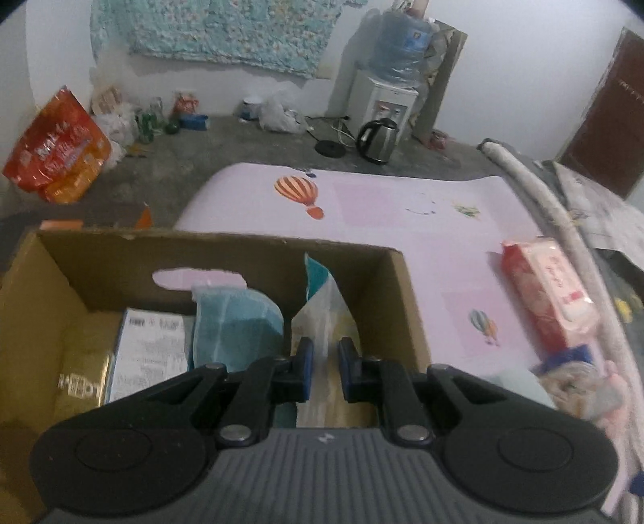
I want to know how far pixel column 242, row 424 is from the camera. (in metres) 0.062 m
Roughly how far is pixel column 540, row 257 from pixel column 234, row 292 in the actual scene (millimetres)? 409 mm
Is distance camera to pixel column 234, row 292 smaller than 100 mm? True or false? False
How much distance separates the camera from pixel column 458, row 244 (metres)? 0.413 m
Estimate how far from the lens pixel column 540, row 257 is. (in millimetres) 356 mm
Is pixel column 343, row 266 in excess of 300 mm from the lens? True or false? False
